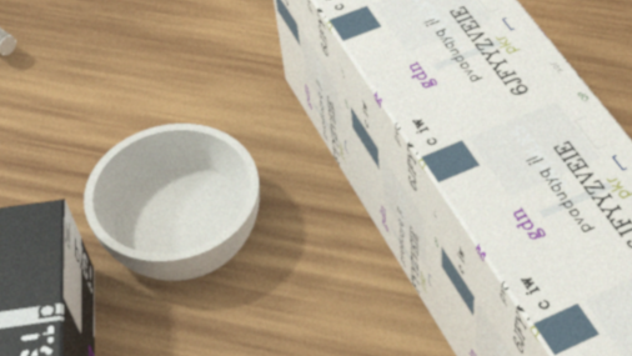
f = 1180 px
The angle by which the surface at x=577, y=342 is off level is 0 degrees.
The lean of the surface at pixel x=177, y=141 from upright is 8 degrees.
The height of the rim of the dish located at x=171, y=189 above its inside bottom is 1.5 cm.
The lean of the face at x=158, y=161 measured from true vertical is 19 degrees.
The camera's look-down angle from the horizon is 51 degrees.
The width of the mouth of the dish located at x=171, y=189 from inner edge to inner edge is 5.0 cm.
